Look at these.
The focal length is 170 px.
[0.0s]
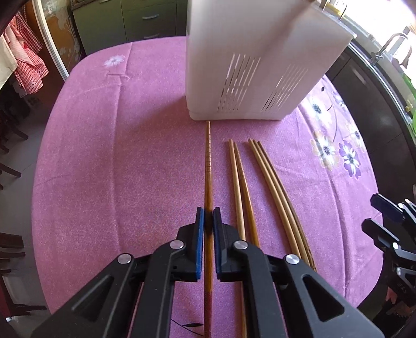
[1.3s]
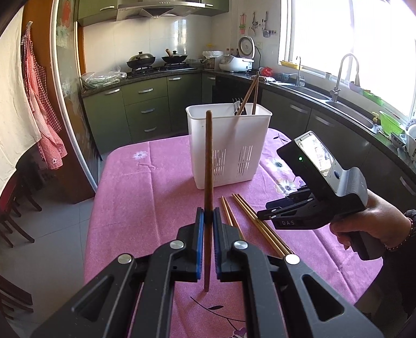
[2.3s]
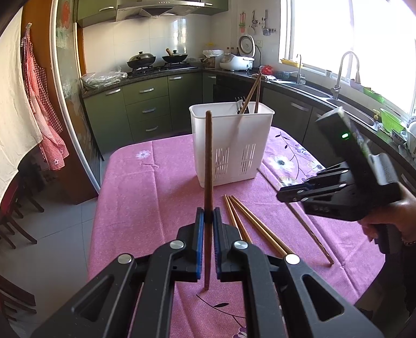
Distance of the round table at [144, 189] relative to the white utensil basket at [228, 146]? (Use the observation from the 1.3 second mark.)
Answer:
195 millimetres
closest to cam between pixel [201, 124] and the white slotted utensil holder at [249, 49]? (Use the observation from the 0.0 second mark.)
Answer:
the white slotted utensil holder at [249, 49]
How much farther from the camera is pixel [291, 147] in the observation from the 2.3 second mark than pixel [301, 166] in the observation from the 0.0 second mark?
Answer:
280 millimetres
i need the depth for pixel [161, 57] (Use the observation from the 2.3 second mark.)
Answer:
1698 millimetres
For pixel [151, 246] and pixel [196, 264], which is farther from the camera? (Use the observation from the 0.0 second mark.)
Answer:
pixel [151, 246]
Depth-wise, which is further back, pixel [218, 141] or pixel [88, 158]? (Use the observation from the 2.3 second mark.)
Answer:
pixel [88, 158]
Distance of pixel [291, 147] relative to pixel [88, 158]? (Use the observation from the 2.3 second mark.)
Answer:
1407 millimetres
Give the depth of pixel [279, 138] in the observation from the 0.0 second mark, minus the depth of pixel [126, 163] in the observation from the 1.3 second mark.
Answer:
-208 millimetres
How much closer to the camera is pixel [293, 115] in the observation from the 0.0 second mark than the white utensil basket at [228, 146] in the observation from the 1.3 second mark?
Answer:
65 millimetres
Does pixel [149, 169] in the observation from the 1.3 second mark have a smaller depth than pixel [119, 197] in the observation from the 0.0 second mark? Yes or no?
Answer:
no
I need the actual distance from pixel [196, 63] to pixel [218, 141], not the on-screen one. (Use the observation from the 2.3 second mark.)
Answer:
1994 millimetres
